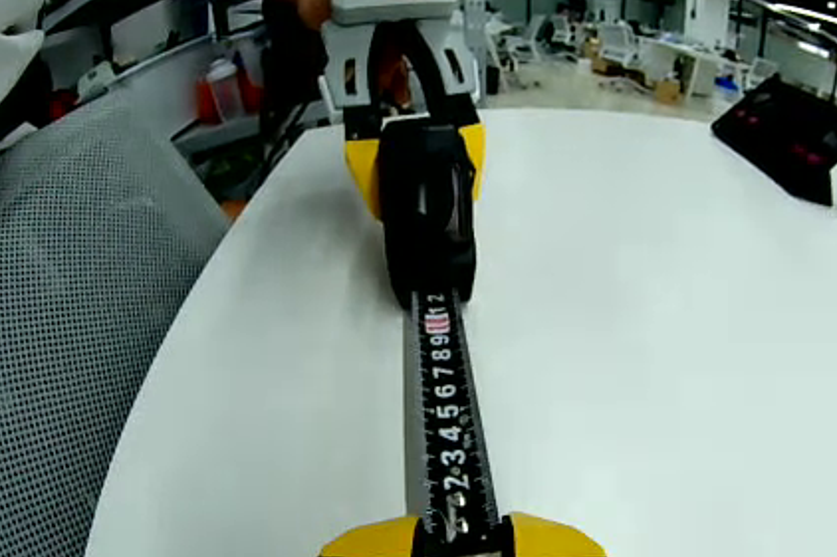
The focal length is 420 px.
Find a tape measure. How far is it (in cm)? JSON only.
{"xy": [461, 508], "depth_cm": 11.7}
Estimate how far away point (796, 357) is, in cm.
17.8
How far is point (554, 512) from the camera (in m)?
0.135
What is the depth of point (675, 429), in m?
0.157
